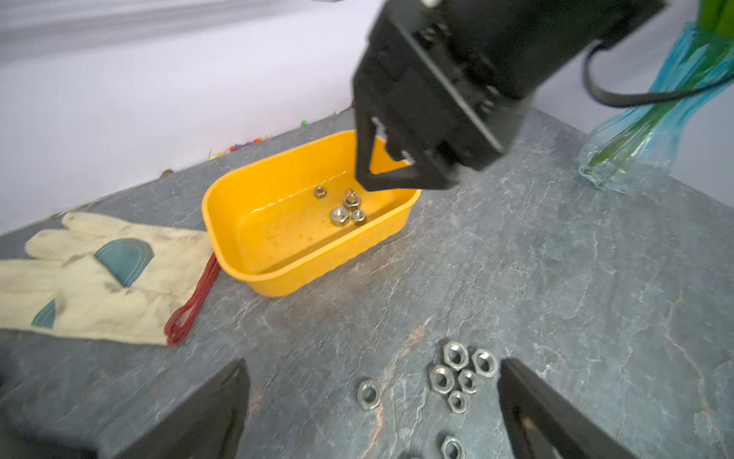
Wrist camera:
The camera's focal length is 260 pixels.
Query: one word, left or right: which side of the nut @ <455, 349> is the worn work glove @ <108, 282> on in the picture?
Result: Left.
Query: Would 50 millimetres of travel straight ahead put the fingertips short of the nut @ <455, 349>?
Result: Yep.
